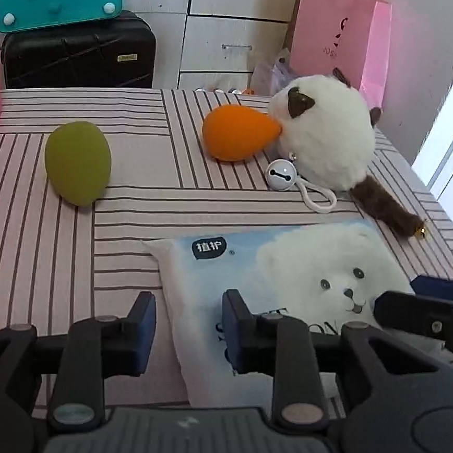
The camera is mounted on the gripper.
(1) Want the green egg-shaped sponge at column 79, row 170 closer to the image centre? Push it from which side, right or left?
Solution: left
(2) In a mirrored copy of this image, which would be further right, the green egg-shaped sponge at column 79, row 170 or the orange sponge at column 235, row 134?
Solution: the green egg-shaped sponge
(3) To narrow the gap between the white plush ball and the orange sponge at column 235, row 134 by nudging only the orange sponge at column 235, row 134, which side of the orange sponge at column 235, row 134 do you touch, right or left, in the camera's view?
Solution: left
